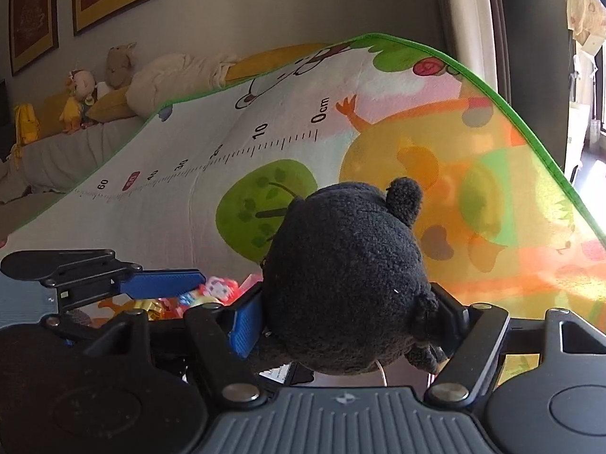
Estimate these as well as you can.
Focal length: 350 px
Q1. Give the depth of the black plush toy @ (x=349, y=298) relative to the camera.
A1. 0.11 m

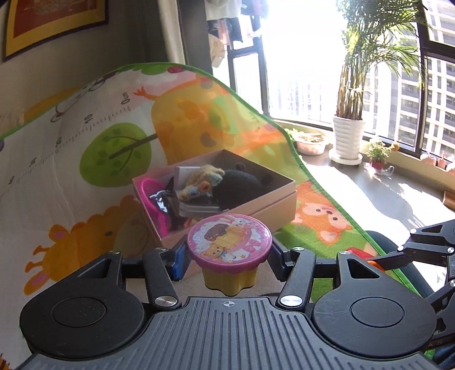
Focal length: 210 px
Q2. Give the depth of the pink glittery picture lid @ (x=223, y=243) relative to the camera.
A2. 0.12 m

